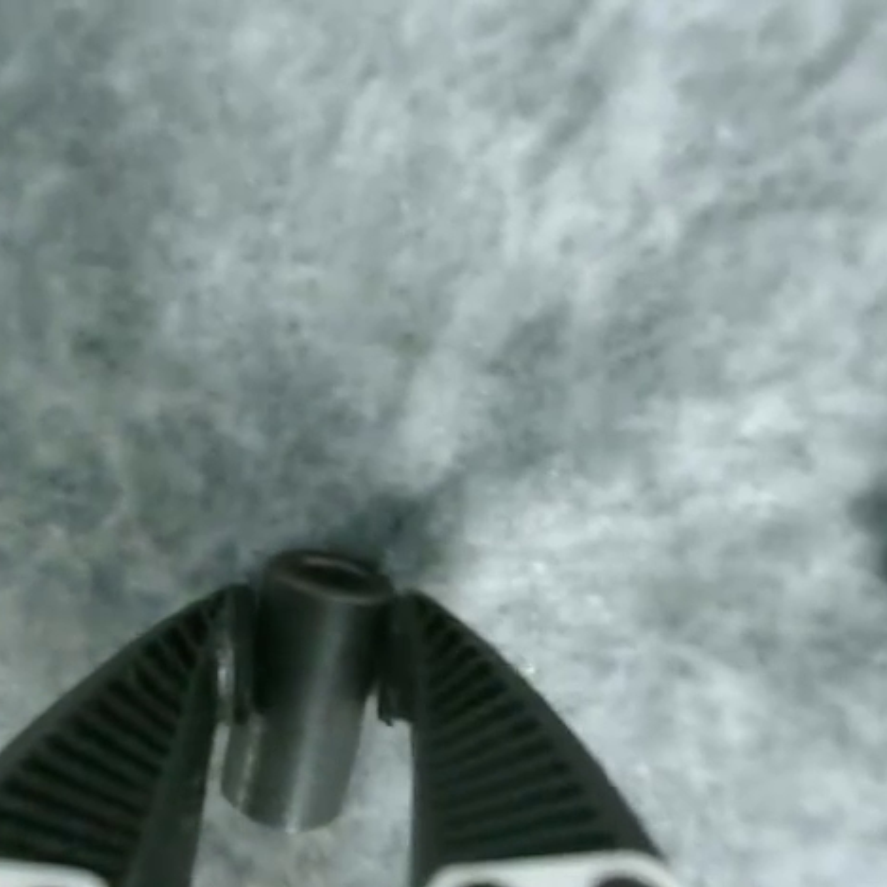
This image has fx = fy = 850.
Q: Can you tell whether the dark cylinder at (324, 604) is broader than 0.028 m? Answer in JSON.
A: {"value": false}
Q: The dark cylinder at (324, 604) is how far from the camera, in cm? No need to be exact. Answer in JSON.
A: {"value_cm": 10}
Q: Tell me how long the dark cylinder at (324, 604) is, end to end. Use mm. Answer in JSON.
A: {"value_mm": 37}
